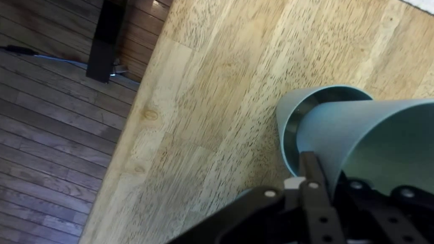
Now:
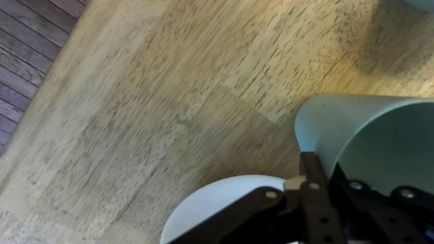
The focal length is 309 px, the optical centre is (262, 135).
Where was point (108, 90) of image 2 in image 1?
[121, 231]
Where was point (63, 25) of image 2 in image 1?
[90, 143]
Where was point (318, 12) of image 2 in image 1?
[240, 153]
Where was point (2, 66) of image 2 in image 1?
[46, 187]
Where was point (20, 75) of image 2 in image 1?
[60, 191]
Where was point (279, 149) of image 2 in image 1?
hidden
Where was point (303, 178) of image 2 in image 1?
on the gripper
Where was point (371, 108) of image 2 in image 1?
moved
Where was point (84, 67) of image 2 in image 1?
[104, 221]
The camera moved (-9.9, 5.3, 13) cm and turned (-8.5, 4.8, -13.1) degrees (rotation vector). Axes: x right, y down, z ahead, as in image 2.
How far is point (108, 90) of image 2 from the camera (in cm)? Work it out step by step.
Match in image 1: (121, 231)
Lens distortion: small
Corrected for the turn = (121, 231) rotated by (8.5, -4.8, 13.1) degrees = (79, 149)
Disparity in y = 149 − 90 = 59 px
Pixels from centre = 149 − 135 = 14 px
Depth = (focal length × move down − pixels from centre × move ahead) / disparity = (309 × 5.3 − 14 × 13) / 59 = (1637.7 − 182) / 59 = 1455.7 / 59 = 24.7 cm
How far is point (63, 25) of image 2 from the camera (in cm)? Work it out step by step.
Match in image 1: (90, 143)
Lens distortion: small
Corrected for the turn = (90, 143) rotated by (8.5, -4.8, 13.1) degrees = (59, 51)
Disparity in y = 51 − 25 = 26 px
Pixels from centre = 51 − 135 = -84 px
Depth = (focal length × move down − pixels from centre × move ahead) / disparity = (309 × 5.3 − (-84) × 13) / 26 = (1637.7 − (-1092)) / 26 = 2729.7 / 26 = 105.0 cm
